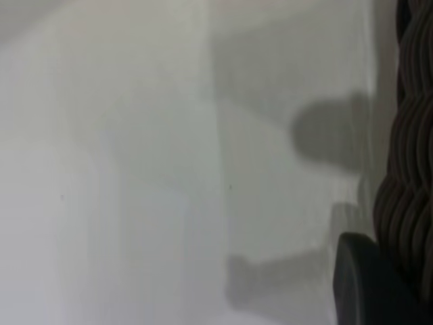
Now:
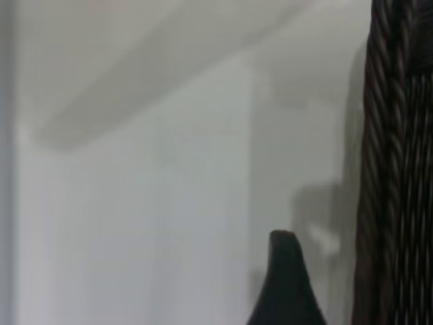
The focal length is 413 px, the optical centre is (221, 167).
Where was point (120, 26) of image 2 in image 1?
out of view
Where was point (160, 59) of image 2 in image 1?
out of view
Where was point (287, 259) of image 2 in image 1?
on the gripper
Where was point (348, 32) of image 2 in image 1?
out of view
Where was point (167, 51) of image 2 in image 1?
out of view
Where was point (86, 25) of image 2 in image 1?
out of view
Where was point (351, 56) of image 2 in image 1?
out of view
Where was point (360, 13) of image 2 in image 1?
out of view
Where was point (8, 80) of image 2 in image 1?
out of view
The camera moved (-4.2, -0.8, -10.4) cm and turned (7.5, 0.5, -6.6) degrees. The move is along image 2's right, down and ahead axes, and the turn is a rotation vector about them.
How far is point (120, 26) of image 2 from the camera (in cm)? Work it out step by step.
Same point in image 1: out of view, so can't triangulate
Depth ≈ 33.6 cm
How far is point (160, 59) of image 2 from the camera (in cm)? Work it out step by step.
Same point in image 1: out of view, so can't triangulate
Depth ≈ 32.6 cm
